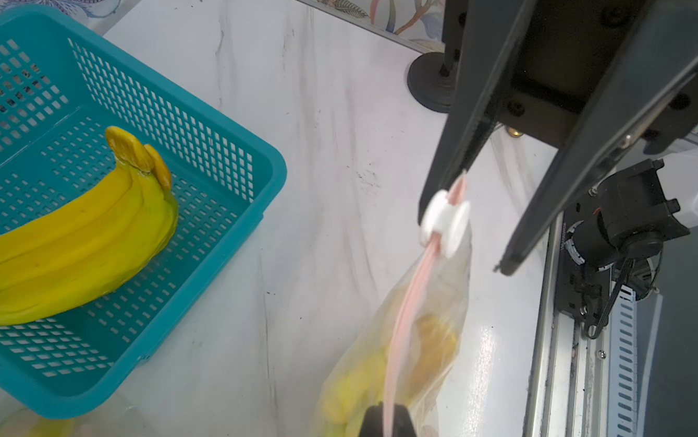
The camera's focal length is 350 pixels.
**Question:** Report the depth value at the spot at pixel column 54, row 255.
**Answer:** 34cm

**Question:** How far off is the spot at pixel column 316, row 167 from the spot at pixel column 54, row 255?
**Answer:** 28cm

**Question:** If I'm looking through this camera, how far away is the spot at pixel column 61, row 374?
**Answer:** 30cm

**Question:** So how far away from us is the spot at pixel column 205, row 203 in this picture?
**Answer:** 45cm

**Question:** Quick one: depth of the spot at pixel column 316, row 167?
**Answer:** 49cm

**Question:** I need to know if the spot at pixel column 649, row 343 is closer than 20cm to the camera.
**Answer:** no

